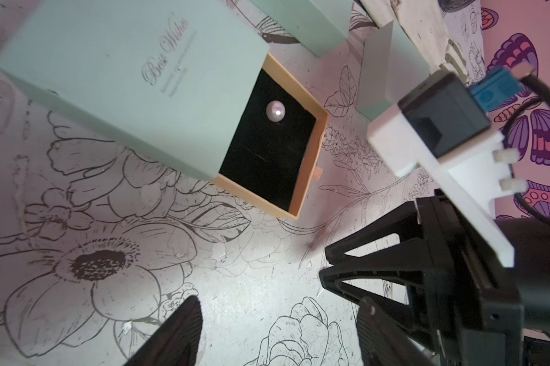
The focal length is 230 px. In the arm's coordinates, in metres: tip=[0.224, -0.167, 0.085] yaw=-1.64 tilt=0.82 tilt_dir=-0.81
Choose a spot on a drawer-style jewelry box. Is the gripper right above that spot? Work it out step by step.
Drawer-style jewelry box: pixel (126, 71)
Where the gripper would land: (215, 268)
Offset right in the image ≈ -0.058 m
Offset up in the image ≈ 0.099 m
Image right, in the arm's axes = (cos(yaw), sin(yaw)) = (cos(-1.64), sin(-1.64)) = (-0.069, -0.998)
Image up, in the arm's axes = (-sin(yaw), cos(yaw)) = (0.998, -0.069)
Move = offset right * image right + offset up * image up = -0.058 * (-0.069, -0.998) + 0.099 * (0.998, -0.069) = (0.103, 0.051) m
New position = tip + move = (0.224, -0.167) + (0.103, 0.051) = (0.327, -0.116) m
Length of the move = sqrt(0.103^2 + 0.051^2) = 0.115 m
Lined up (within 0.02 m)? 0.115 >= 0.02, so no
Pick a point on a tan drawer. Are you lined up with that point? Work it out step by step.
Tan drawer: pixel (265, 165)
Where the gripper would land: (215, 268)
Offset right in the image ≈ 0.027 m
Offset up in the image ≈ 0.068 m
Image right, in the arm's axes = (cos(yaw), sin(yaw)) = (cos(-1.64), sin(-1.64)) = (-0.069, -0.998)
Image up, in the arm's axes = (-sin(yaw), cos(yaw)) = (0.998, -0.069)
Move = offset right * image right + offset up * image up = 0.027 * (-0.069, -0.998) + 0.068 * (0.998, -0.069) = (0.066, -0.032) m
New position = tip + move = (0.224, -0.167) + (0.066, -0.032) = (0.290, -0.199) m
Length of the move = sqrt(0.066^2 + (-0.032)^2) = 0.073 m
Lined up (within 0.02 m)? 0.073 >= 0.02, so no
